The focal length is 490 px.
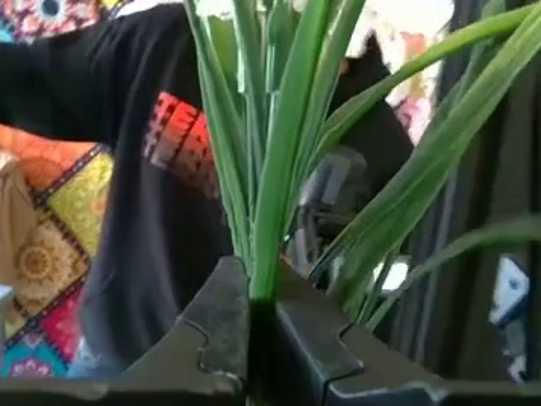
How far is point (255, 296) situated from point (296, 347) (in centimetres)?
1.7

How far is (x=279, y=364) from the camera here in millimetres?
82

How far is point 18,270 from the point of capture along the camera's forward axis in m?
1.896

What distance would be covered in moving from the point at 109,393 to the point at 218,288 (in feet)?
0.166

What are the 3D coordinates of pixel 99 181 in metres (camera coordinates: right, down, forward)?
(-0.681, -0.087, 1.875)

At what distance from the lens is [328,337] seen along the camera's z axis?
69 mm

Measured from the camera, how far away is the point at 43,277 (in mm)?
1909

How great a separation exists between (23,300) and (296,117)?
6.976 feet

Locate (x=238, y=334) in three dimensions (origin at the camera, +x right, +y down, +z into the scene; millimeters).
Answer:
(-5, 18, 69)

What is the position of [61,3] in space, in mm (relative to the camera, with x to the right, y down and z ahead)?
(-771, -735, 1703)

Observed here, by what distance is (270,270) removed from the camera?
0.091 meters

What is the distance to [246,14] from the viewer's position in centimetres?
10.3

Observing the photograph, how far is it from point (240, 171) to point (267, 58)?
0.025 m

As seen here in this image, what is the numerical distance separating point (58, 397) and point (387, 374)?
0.040 meters

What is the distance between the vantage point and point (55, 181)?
1865 mm

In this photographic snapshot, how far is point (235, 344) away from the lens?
0.217ft

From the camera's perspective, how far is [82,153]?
186.5cm
